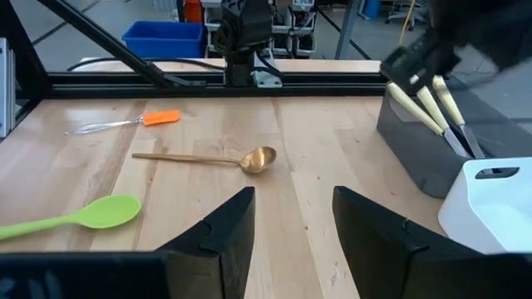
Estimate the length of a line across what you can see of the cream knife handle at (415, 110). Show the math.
True size ≈ 11.0 cm
Edges: (388, 84), (440, 135)
Size in the image = sqrt((440 - 388)^2 + (135 - 84)^2) = 73 px
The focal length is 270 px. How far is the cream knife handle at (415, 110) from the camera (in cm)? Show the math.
Depth = focal length * true size / size in the image = 270 * 11.0 / 73 = 40.7 cm
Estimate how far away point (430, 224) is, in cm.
32.9
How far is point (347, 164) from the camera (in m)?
0.40
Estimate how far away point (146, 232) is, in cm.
29.8
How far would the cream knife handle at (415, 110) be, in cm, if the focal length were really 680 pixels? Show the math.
Depth = focal length * true size / size in the image = 680 * 11.0 / 73 = 102.5 cm
